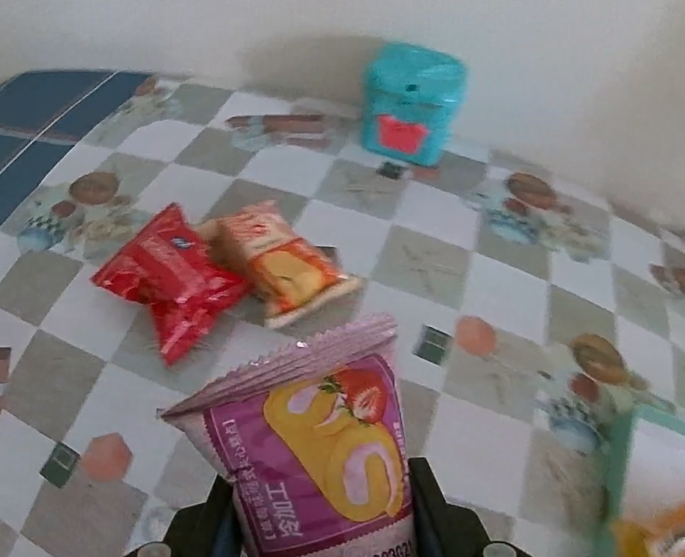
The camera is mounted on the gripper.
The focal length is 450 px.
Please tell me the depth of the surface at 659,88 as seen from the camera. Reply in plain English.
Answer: Looking through the camera, the surface at 659,88 is about 31.1 centimeters away.
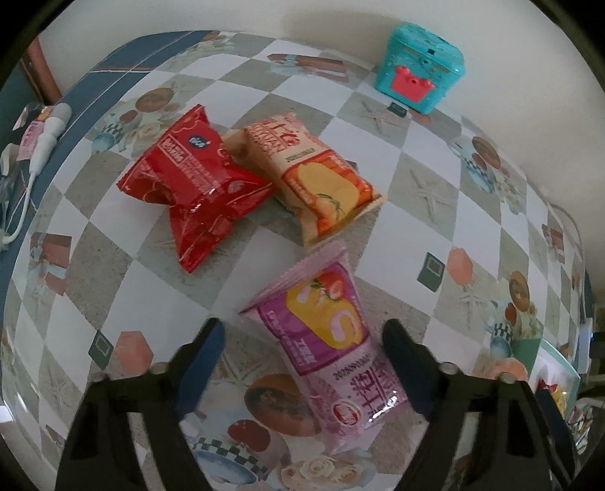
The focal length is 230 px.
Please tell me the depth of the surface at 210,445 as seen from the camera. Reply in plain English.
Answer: Looking through the camera, the surface at 210,445 is about 10.2 centimeters away.
